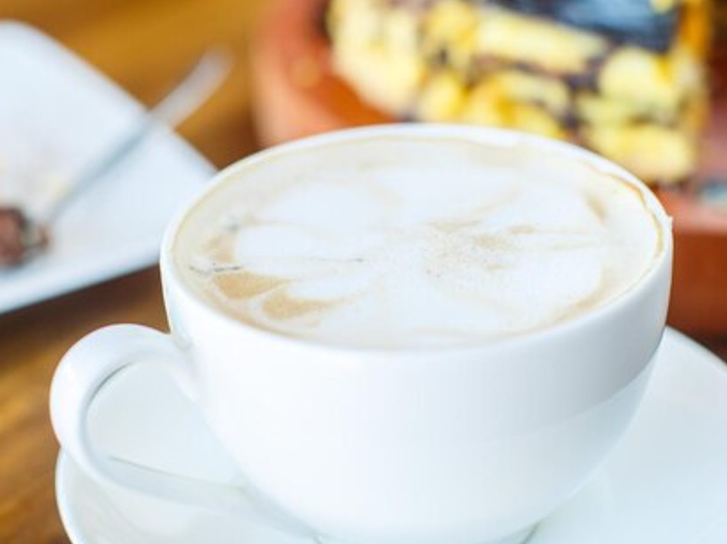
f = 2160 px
> For the log: distance between the white coffee cup near <388, 408> and the spot at <329, 235>, in centimetres?
5.7
> For the log: distance between the spot at <146, 148> and the milk foam near <415, 240>, in centimetres?
22.3
> For the log: distance between the spot at <265, 219> and the spot at <624, 296>, in centimetres?
8.4
> Checking: how far is the milk foam from my camera right now, in centimetres?
44.7
> Measured from the camera, is the spot at <146, 148> farther than the white coffee cup? Write 1 for yes and 0 for no.
1
> The spot at <265, 219> is how far from the camera, in centimetres?
45.9
> Let me know the depth of the spot at <624, 296>. I need it in centimetres.
41.8
> What's the depth to the spot at <329, 235>, in centimetres?
45.1
